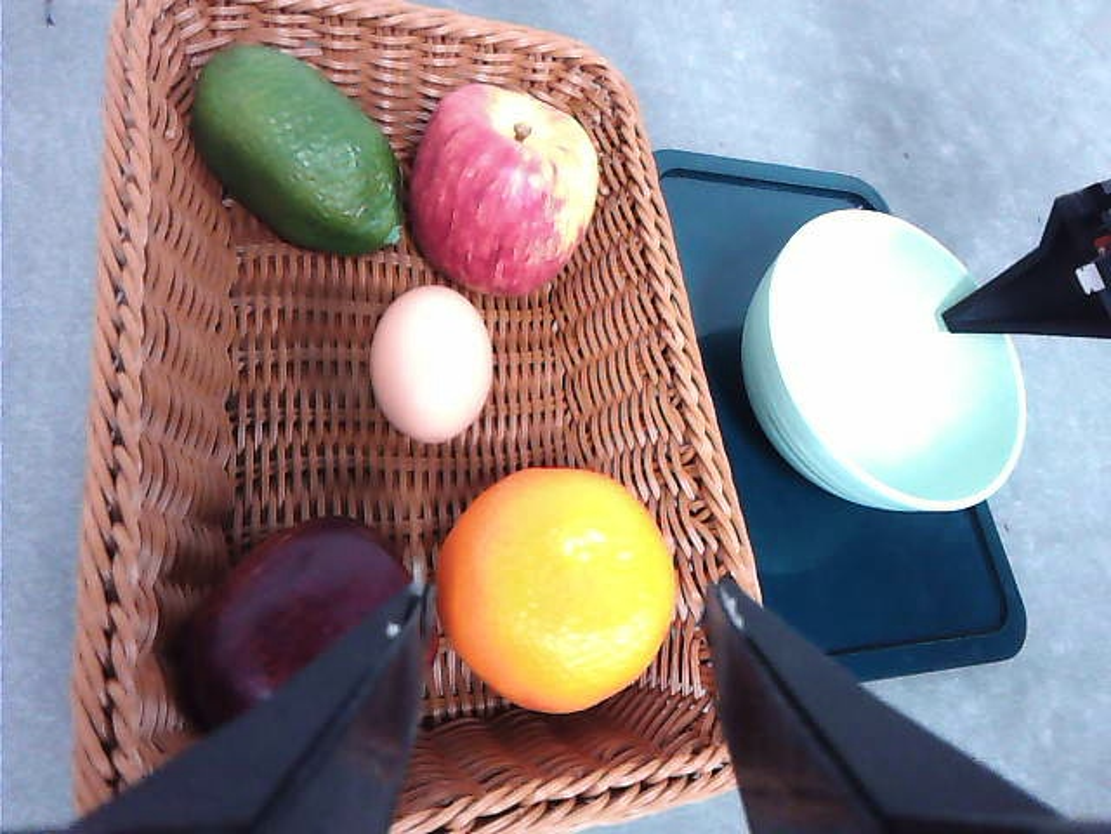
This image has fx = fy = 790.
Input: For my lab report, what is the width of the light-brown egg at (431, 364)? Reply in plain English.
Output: Measured across, the light-brown egg at (431, 364) comes to 4cm.
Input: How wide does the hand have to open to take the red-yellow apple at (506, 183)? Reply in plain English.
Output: The width across the red-yellow apple at (506, 183) works out to 7cm.
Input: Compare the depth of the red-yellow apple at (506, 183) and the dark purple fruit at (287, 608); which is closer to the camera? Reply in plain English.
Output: Of the red-yellow apple at (506, 183) and the dark purple fruit at (287, 608), the camera is closer to the dark purple fruit.
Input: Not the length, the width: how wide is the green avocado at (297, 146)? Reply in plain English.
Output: For the green avocado at (297, 146), the width is 5cm.
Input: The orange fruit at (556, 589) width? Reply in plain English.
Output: The orange fruit at (556, 589) measures 7cm across.
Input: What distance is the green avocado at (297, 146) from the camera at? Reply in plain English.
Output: Seen from the camera, the green avocado at (297, 146) lies at a depth of 27cm.
